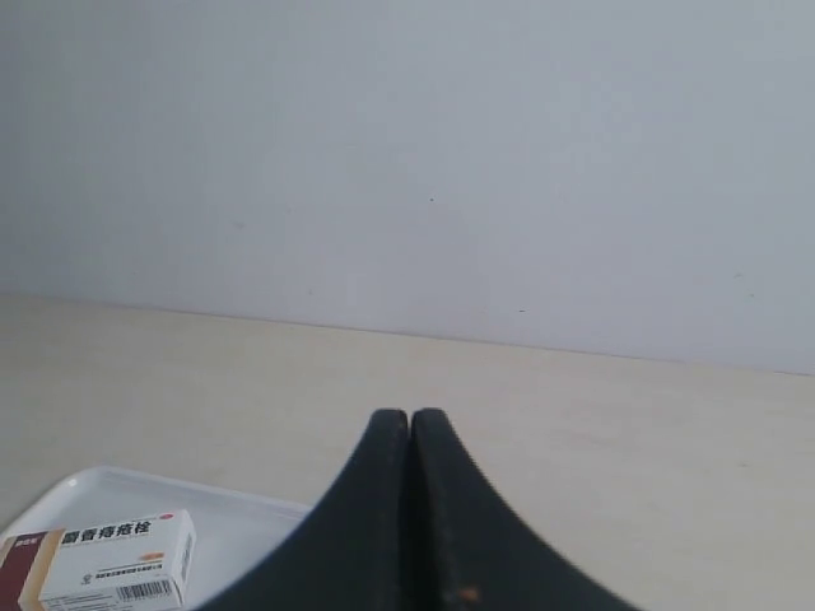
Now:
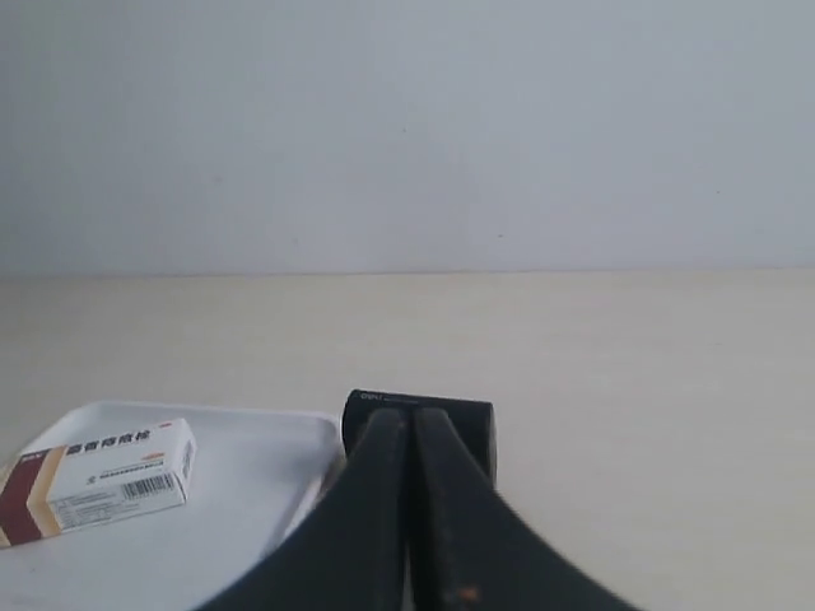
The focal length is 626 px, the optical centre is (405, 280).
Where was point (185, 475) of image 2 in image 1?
[183, 576]
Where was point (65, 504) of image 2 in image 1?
[58, 603]
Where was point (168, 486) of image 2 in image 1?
[165, 591]
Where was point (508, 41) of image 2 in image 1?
[544, 125]
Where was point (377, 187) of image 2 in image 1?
[397, 252]
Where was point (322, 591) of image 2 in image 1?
on the gripper
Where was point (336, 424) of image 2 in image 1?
hidden
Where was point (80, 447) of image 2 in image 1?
[77, 535]
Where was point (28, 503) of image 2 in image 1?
[20, 600]
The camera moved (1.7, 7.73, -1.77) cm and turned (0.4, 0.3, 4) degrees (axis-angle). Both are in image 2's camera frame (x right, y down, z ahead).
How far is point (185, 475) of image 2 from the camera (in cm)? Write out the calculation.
Same point in image 1: (183, 576)
Lens distortion: small
Without the rotation = (183, 576) rotated by (-0.4, -0.3, -4) degrees = (200, 597)
Shift in y = 597 - 475 = 122 px
Pixels from centre = 597 - 280 = 317 px
Depth = (focal length * move down - pixels from centre * move ahead) / shift = (626 * 7.73 - 317 * (-1.77)) / 122 = (4838.98 - (-561.09)) / 122 = 5400.07 / 122 = 44.3 cm
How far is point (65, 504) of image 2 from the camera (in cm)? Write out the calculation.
Same point in image 1: (58, 603)
Lens distortion: small
Without the rotation = (58, 603) rotated by (-0.4, -0.3, -4) degrees = (76, 633)
Shift in y = 633 - 504 = 129 px
Pixels from centre = 633 - 280 = 353 px
Depth = (focal length * move down - pixels from centre * move ahead) / shift = (626 * 7.73 - 353 * (-1.77)) / 129 = (4838.98 - (-624.81)) / 129 = 5463.79 / 129 = 42.4 cm
